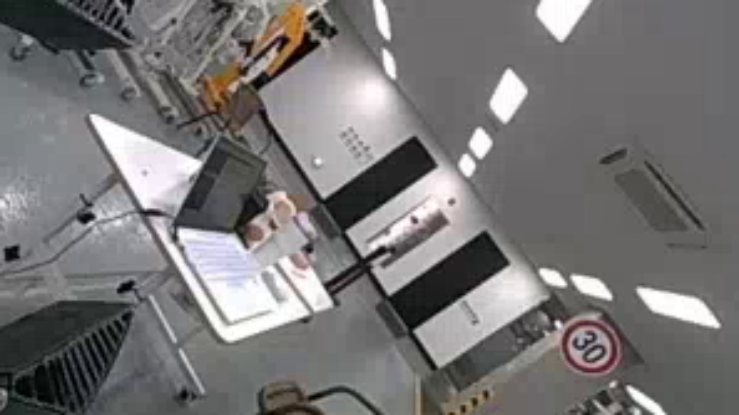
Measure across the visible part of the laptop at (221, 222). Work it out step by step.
Actual span ~ 38.5 cm
Opposite edges: (216, 143), (229, 321)
Span in the image = sqrt((229 - 216)**2 + (321 - 143)**2) = 178 px
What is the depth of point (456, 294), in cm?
939.0
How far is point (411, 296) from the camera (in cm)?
937.2
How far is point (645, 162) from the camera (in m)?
3.693
